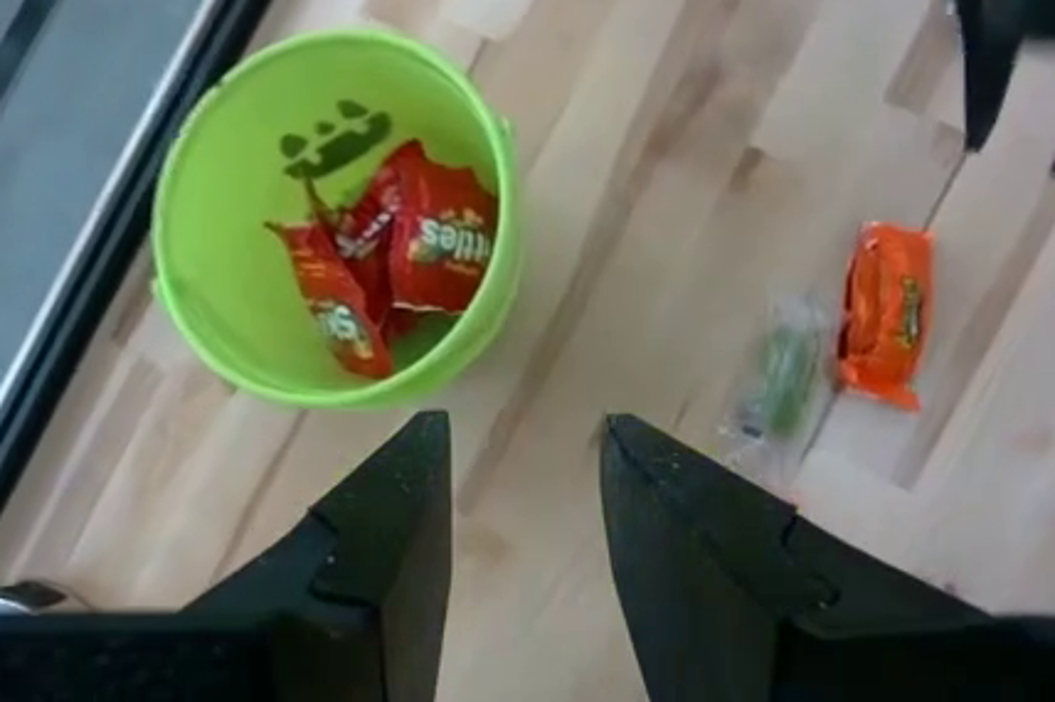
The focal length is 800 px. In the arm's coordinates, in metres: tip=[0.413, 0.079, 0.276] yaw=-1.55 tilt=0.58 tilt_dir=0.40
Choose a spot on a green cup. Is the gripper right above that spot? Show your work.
Green cup: pixel (223, 227)
Spot straight below the gripper: (621, 454)
Gap right in the picture ≈ -0.164 m
Gap up in the picture ≈ 0.099 m
Picture right, in the arm's axes = (cos(yaw), sin(yaw)) = (cos(-1.55), sin(-1.55)) = (0.021, -1.000)
Picture up, in the arm's axes = (-sin(yaw), cos(yaw)) = (1.000, 0.021)
Move = gap right × picture right + gap up × picture up = -0.164 × (0.021, -1.000) + 0.099 × (1.000, 0.021) = (0.096, 0.166) m
Goal = tip + move = (0.413, 0.079) + (0.096, 0.166) = (0.509, 0.245) m
Length of the move = √(0.096² + 0.166²) = 0.192 m
Lined up (within 0.02 m)? 0.192 ≥ 0.02, so no
